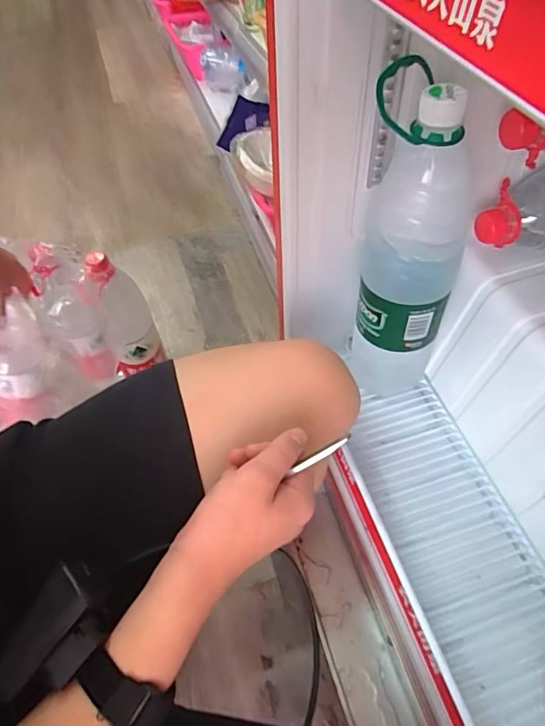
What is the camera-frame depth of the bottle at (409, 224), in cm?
45.1
